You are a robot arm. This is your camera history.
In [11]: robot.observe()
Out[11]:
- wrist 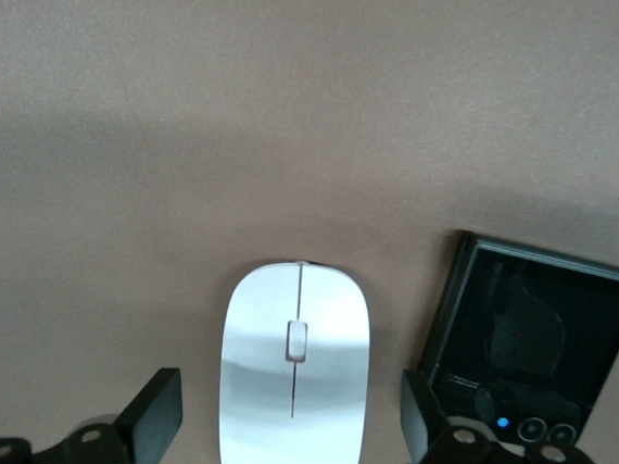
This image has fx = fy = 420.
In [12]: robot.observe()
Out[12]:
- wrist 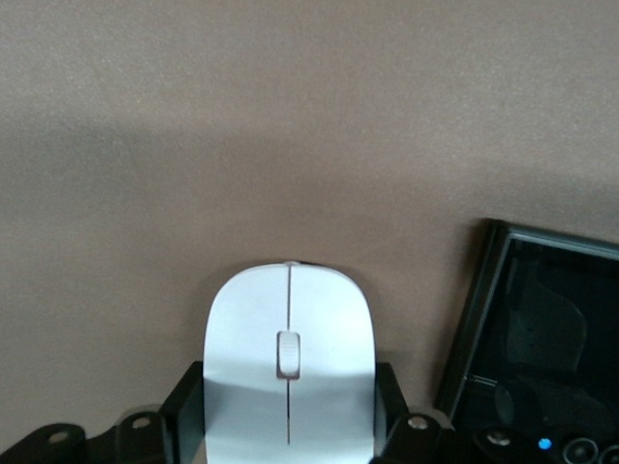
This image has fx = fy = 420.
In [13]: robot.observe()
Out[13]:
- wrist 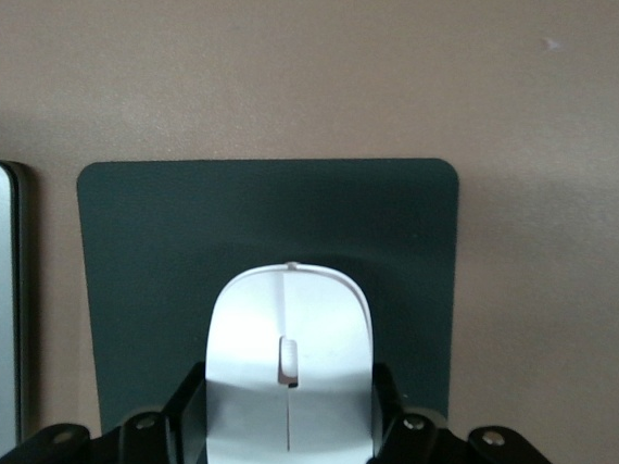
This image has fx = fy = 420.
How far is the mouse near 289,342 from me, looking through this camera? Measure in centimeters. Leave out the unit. 14.3
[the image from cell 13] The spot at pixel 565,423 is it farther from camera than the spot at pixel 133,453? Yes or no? yes
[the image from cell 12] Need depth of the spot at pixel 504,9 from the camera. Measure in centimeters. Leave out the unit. 12.9
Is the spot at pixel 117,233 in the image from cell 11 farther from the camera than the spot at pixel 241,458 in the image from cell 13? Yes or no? yes
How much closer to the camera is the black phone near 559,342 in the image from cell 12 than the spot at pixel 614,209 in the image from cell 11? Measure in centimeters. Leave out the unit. 2.7
